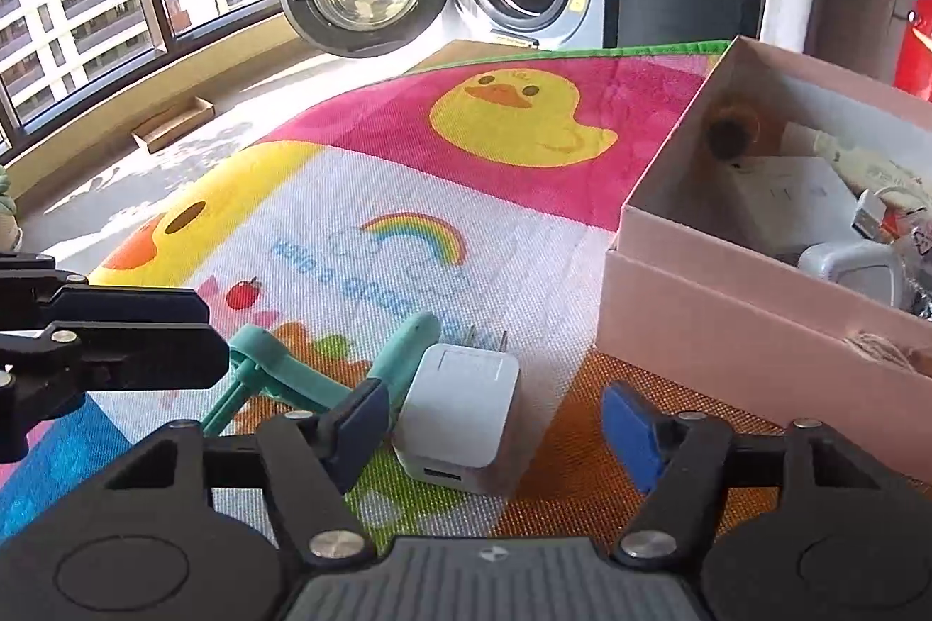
Camera distance of the white charger at (457, 410) (centimeters)? Reply in plain English.
=> The depth is 16.3cm.
How broad is the white charger at (457, 410) (centimeters)? Reply in plain English.
=> 3.4cm, roughly.
Estimate the distance that separates the white charger at (457, 410) and the pink box at (771, 325). [centimeters] Reply in plain English.
=> Around 10.2cm.
